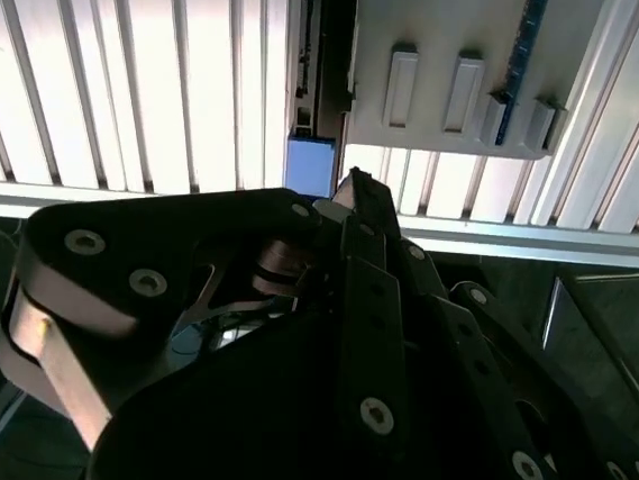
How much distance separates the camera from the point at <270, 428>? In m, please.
I'd say 0.064 metres.

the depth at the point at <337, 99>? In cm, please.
I'd say 18.4 centimetres.

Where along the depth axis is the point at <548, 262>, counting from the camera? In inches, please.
That's 55.5 inches.

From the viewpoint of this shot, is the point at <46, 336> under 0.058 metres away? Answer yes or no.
No

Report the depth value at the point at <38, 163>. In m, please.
The depth is 0.378 metres.

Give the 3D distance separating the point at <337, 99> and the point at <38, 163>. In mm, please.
The distance is about 313 millimetres.

